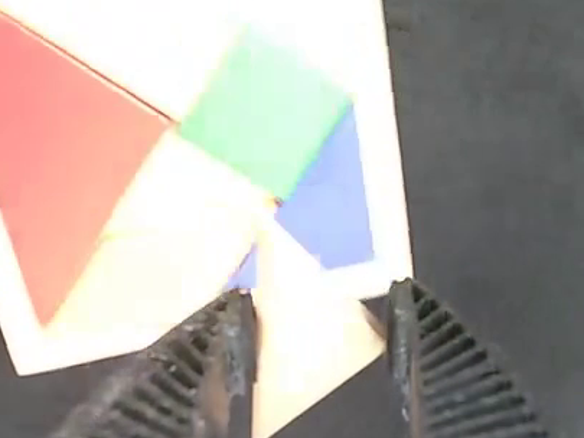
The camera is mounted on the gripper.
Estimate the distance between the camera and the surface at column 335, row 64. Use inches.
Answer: 7.2
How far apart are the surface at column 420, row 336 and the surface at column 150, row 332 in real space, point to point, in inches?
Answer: 4.1
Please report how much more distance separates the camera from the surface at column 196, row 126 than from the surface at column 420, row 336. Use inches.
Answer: 2.7
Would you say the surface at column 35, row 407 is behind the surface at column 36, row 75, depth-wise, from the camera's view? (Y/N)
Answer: Y
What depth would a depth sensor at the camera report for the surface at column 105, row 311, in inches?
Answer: 7.5
